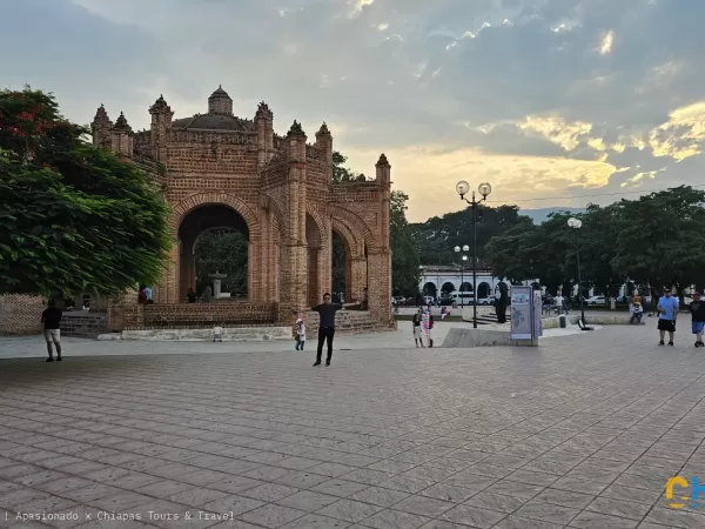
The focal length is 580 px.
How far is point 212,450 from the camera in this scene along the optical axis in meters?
5.03

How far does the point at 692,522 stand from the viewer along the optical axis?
3382 millimetres

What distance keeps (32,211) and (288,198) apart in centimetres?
1206

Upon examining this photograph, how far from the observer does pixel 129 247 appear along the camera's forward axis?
10.9 meters

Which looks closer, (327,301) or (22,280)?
(22,280)

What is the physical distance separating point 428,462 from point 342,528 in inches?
55.9

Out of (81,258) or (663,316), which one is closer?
(81,258)

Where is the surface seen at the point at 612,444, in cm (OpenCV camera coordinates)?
(227, 158, 508)

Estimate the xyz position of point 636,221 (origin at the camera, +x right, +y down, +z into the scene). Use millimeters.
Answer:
(18541, -2803, 37975)

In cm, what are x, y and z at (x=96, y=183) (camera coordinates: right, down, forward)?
(-491, -155, 1127)

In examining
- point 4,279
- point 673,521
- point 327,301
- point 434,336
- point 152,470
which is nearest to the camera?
point 673,521

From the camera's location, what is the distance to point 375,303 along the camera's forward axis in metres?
24.8

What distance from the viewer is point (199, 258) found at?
153 feet

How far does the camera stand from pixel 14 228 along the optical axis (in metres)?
8.58

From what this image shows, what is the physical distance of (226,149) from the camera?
22.6 meters

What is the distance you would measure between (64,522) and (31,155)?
8.99 m

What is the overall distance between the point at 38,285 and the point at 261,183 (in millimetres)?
14169

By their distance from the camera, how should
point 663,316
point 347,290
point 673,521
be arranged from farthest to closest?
point 347,290
point 663,316
point 673,521

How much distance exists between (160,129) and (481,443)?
20335 millimetres

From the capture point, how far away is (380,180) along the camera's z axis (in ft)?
81.7

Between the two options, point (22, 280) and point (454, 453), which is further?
point (22, 280)

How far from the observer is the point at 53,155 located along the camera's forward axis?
423 inches

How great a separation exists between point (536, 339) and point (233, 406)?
941 cm
